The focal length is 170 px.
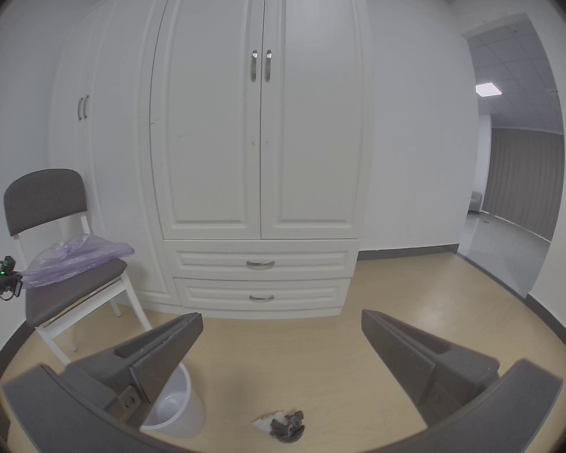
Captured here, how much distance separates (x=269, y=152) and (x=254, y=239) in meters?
0.31

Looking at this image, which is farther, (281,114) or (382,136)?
(382,136)

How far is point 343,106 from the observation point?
0.50 m

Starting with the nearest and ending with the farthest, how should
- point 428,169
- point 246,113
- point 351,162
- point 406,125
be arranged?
point 246,113
point 351,162
point 406,125
point 428,169

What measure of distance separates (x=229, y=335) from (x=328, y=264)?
0.55m

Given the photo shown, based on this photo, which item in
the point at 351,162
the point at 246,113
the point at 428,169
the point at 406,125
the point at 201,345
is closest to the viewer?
the point at 246,113

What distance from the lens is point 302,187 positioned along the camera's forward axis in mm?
592

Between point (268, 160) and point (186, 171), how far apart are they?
286 mm

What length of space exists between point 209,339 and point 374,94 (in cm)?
117.9

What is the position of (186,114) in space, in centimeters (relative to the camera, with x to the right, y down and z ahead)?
(-32.0, -37.5, 47.3)

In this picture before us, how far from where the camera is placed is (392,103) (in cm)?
96.0

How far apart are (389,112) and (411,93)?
281mm

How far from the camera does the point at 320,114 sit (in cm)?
51.0

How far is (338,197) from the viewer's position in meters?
0.61

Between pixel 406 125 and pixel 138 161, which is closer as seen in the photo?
pixel 138 161

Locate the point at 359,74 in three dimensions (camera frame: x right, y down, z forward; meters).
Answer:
(0.269, -0.527, 0.461)

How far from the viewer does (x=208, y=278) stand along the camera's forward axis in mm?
687

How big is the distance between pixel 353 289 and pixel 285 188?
825 millimetres

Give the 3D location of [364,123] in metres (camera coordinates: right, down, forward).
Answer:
(0.286, -0.358, 0.525)

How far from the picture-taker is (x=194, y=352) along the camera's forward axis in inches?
23.23

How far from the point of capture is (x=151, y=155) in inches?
19.84

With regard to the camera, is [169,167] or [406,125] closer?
[169,167]

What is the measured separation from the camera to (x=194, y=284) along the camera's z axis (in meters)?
0.70
